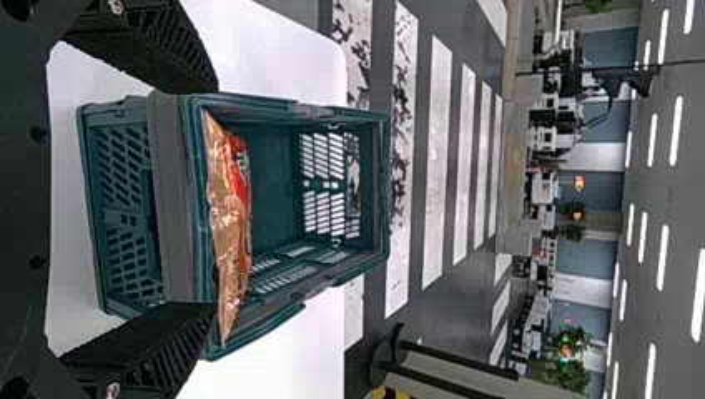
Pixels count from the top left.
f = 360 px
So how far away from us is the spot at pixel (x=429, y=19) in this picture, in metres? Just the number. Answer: 2.99
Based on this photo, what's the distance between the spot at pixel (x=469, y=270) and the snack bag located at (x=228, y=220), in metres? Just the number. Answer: 4.89
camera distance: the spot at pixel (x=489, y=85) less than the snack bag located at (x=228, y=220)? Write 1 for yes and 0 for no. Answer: 0
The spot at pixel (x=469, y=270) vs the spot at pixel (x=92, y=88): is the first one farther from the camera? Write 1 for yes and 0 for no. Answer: 1
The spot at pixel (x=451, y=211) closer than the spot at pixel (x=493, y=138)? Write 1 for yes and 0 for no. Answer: 1
